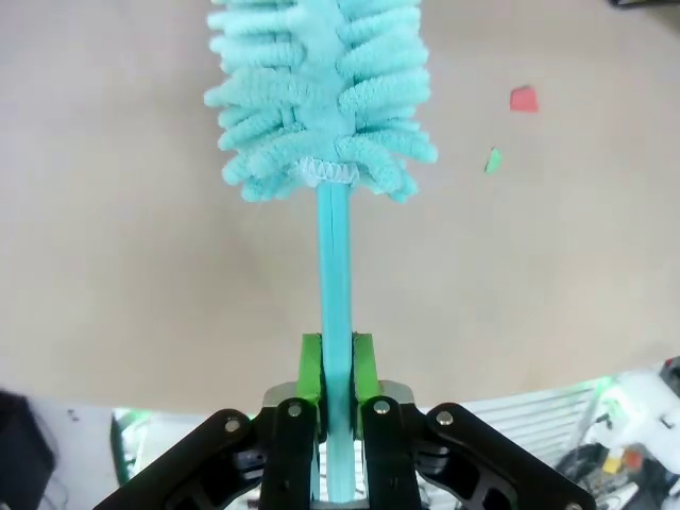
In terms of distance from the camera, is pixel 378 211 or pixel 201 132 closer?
pixel 201 132

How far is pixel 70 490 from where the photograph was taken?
40.97 inches

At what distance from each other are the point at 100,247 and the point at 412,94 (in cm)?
24.1

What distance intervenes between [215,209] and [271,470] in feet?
0.645

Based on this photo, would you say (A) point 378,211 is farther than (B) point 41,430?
No

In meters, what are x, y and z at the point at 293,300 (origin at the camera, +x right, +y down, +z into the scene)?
(-0.035, 0.029, 0.282)

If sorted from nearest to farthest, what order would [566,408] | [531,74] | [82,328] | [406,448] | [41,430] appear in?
[406,448] < [531,74] < [82,328] < [566,408] < [41,430]

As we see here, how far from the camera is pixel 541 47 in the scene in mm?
229

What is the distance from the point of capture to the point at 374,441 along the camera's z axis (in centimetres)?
9.2

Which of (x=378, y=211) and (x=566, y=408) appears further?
(x=566, y=408)

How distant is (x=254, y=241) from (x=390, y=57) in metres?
0.179

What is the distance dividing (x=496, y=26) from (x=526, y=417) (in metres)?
0.625

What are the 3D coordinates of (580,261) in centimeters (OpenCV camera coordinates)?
(22.2, 0.1, 31.1)

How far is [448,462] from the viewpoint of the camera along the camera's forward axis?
0.094 meters

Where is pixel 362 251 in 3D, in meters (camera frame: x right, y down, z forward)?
(0.015, -0.007, 0.274)

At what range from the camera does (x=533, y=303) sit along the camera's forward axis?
321 mm

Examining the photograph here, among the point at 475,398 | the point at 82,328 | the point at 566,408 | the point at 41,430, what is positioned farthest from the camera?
the point at 41,430

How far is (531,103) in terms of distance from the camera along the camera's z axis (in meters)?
0.247

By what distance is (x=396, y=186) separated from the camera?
0.374ft

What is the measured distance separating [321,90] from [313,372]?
0.283ft

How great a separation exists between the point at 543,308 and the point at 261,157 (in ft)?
1.034

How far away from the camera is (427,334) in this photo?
1.029ft

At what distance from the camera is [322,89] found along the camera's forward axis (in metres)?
0.101
